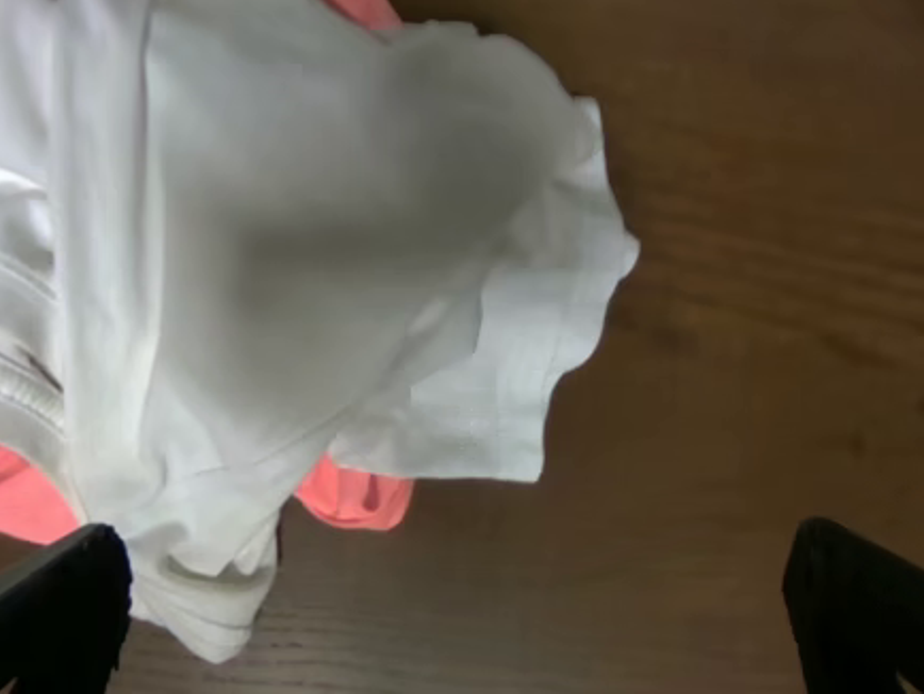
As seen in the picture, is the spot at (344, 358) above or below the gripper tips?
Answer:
In the picture, the spot at (344, 358) is above the gripper tips.
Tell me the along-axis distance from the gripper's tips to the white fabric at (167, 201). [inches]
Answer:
The white fabric at (167, 201): 5.1 in.
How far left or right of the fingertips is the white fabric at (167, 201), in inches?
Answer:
Approximately 3.3 in to the left.
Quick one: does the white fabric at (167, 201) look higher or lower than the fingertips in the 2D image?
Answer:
The white fabric at (167, 201) is higher in the 2D image.
